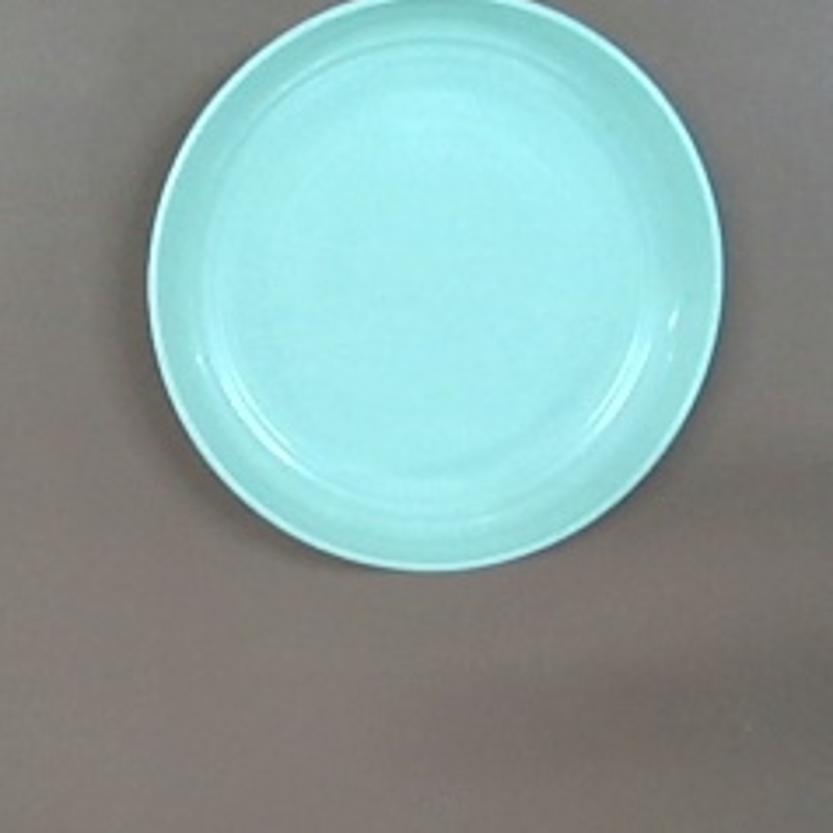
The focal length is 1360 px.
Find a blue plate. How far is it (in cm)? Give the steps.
Pixel: (435, 246)
Endpoints: (152, 280), (719, 280)
Span in pixels = 719 - 152 = 567 px
True span ~ 19.7 cm
Depth = focal length * true span / span in pixels = 1360 * 19.7 / 567 = 47.3 cm
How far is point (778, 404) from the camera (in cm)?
50.6
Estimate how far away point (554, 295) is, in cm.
48.8
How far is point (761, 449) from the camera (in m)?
0.51
